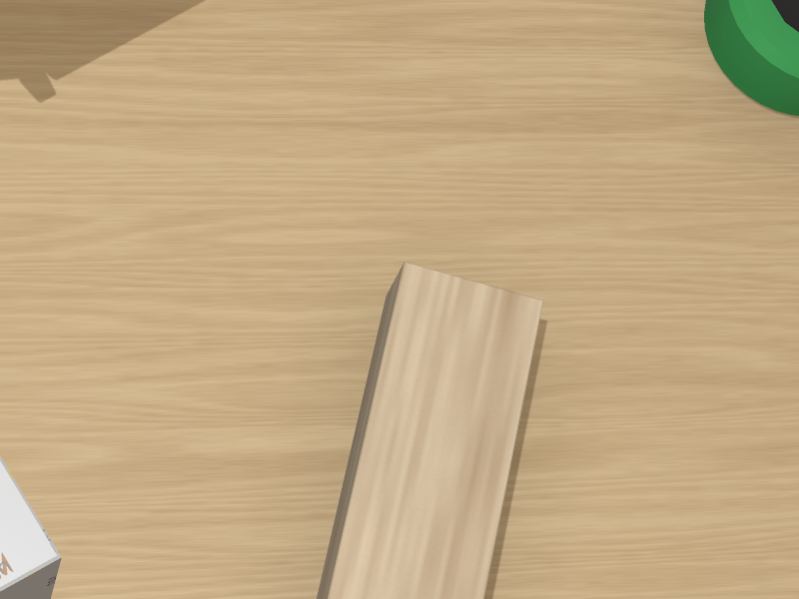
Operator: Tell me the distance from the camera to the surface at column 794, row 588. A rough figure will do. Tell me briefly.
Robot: 841 millimeters or so.
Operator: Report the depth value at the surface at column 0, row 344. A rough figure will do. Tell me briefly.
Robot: Somewhere near 814 millimeters.
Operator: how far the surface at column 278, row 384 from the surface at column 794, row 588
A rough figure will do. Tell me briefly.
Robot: 199 millimeters
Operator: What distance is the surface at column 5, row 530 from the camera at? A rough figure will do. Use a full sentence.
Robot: The camera is 577 millimeters from the surface at column 5, row 530.
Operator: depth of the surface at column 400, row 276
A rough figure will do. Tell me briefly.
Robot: That's 819 millimeters.
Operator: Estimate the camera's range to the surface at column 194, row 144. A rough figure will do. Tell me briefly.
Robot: 858 millimeters or so.
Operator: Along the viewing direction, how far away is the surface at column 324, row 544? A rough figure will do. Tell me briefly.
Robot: The depth is 811 millimeters.
